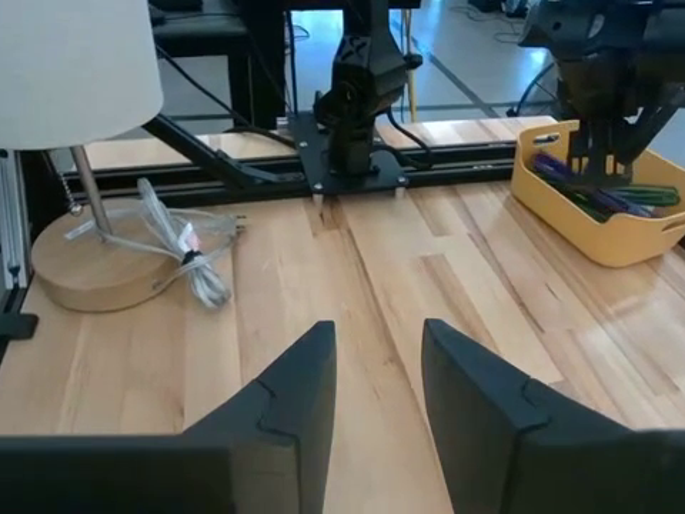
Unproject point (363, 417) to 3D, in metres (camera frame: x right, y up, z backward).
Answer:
(0.016, -0.126, -0.363)

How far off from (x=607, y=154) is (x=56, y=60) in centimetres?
45.0

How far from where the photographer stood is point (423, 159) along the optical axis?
641 mm

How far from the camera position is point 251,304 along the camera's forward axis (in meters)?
0.445

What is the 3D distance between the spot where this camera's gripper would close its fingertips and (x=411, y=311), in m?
0.347

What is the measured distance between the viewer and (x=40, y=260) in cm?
43.1

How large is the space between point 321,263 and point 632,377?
1.008ft

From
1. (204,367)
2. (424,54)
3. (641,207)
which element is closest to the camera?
(204,367)

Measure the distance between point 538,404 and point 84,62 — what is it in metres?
0.335

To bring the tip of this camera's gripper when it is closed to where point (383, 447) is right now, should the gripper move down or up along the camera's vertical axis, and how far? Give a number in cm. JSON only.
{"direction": "down", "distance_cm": 12.3}

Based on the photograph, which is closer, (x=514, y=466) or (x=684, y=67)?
(x=514, y=466)

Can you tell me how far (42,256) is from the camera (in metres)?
0.434

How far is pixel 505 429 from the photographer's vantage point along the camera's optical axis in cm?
6.6

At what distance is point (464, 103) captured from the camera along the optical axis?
2917mm

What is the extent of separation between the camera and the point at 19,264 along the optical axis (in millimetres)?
444

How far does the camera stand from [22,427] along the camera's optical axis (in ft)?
1.117

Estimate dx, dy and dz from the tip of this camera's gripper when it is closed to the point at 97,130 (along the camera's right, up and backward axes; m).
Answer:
(-0.180, 0.107, -0.212)

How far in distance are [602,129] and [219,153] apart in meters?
0.399

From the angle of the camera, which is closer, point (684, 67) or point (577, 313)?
point (684, 67)

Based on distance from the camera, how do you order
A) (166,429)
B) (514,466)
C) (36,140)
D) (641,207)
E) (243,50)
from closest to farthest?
(514,466) → (36,140) → (166,429) → (641,207) → (243,50)

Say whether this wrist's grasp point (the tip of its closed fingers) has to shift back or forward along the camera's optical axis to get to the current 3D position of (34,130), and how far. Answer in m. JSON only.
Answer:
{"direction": "forward", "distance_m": 0.195}

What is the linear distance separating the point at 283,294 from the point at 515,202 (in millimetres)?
335

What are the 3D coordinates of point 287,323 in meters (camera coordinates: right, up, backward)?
(-0.051, -0.062, -0.430)

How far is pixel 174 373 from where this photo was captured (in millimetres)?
384

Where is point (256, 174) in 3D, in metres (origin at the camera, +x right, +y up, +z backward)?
(-0.106, 0.100, -0.570)

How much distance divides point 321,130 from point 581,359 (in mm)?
438

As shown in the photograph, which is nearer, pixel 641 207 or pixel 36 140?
pixel 36 140
